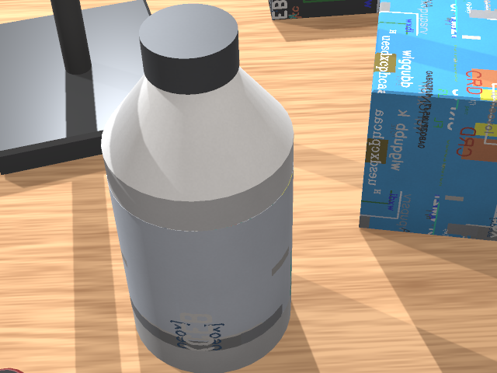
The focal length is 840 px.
Need depth of pixel (474, 173) from the camera.
Options: 34.2 cm | 123.5 cm | 65.0 cm | 18.0 cm
34.2 cm
Give me the depth of the bottle @ (202, 196).
Options: 223.3 cm | 52.8 cm | 25.7 cm | 108.6 cm
25.7 cm
which is deeper pixel (120, 88) or pixel (241, 155)
Options: pixel (120, 88) | pixel (241, 155)
pixel (120, 88)
